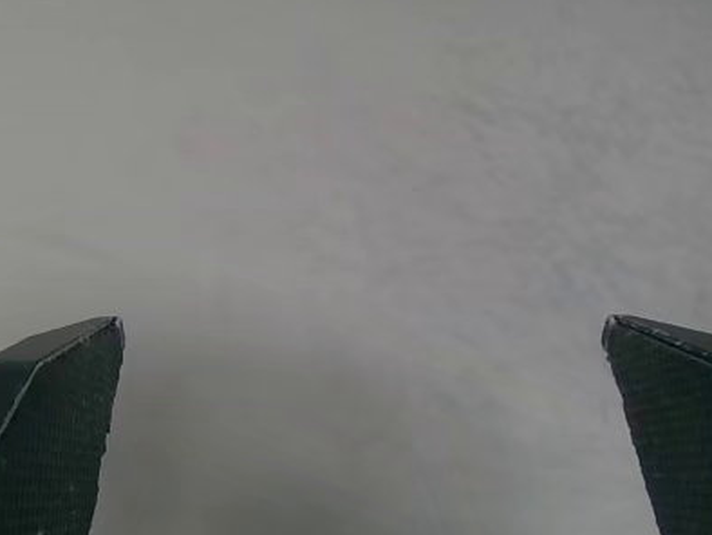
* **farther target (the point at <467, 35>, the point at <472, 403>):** the point at <467, 35>
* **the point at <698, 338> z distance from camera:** 9cm
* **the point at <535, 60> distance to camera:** 26cm
